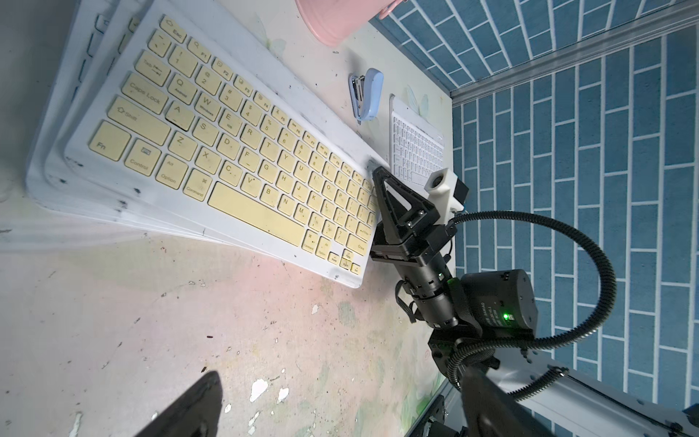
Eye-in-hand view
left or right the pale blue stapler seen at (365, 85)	Right
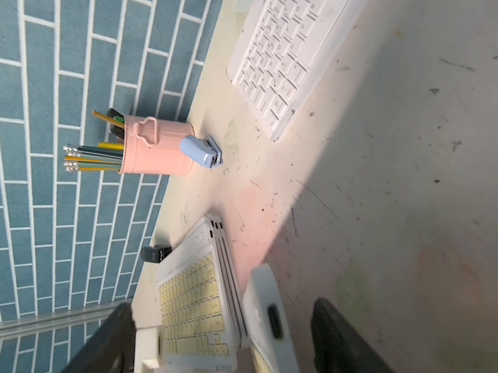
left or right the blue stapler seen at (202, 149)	Left
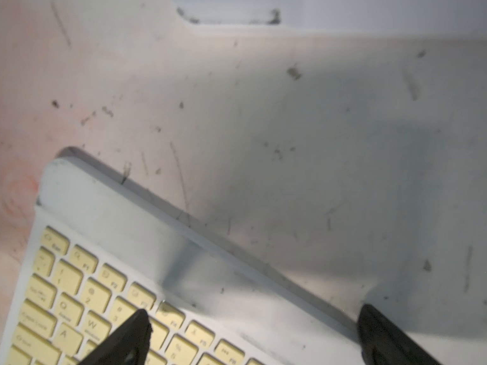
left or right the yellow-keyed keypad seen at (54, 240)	Left
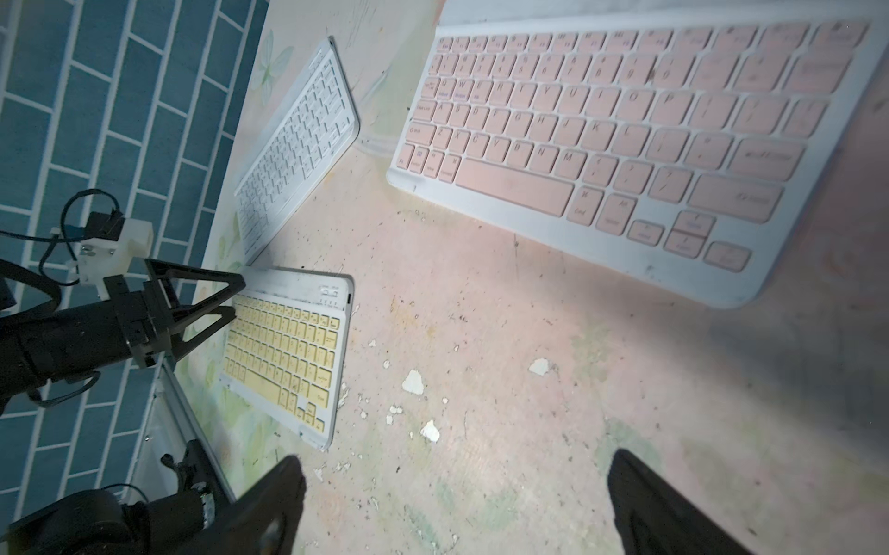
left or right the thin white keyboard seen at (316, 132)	Left
